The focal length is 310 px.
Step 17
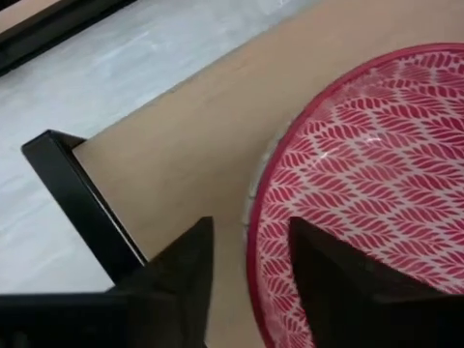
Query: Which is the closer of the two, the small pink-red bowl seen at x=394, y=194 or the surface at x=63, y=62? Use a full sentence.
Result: When the small pink-red bowl seen at x=394, y=194 and the surface at x=63, y=62 are compared by distance to the camera, the closer is the small pink-red bowl seen at x=394, y=194.
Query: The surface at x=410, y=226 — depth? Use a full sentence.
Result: The surface at x=410, y=226 has a depth from the camera of 13 centimetres.
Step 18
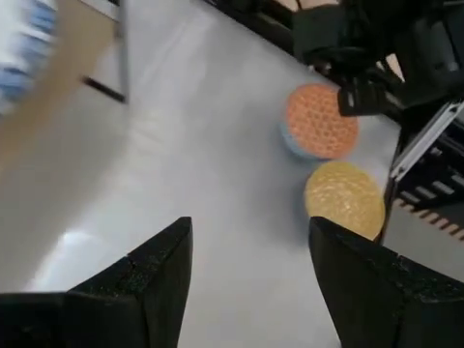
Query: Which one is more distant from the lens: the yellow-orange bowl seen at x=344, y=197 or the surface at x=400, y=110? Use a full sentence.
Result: Checking the yellow-orange bowl seen at x=344, y=197 against the surface at x=400, y=110, the farther from the camera turns out to be the surface at x=400, y=110.
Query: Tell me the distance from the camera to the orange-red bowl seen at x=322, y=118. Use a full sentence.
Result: Along the camera's viewing axis, the orange-red bowl seen at x=322, y=118 is 46 centimetres out.
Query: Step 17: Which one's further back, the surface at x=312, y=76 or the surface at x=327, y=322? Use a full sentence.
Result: For the surface at x=312, y=76 versus the surface at x=327, y=322, the deeper object is the surface at x=312, y=76.
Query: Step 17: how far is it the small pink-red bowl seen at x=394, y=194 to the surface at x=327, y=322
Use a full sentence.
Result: The small pink-red bowl seen at x=394, y=194 and the surface at x=327, y=322 sit about 7 centimetres from each other.
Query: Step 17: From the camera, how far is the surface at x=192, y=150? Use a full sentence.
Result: In camera coordinates, the surface at x=192, y=150 has a depth of 14 centimetres.
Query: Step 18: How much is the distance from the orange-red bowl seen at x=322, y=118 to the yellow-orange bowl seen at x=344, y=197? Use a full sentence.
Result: The Euclidean distance from the orange-red bowl seen at x=322, y=118 to the yellow-orange bowl seen at x=344, y=197 measures 12 centimetres.
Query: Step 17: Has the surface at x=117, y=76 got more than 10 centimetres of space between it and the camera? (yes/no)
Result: Yes.
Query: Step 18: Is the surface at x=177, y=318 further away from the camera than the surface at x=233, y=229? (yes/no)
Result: No.
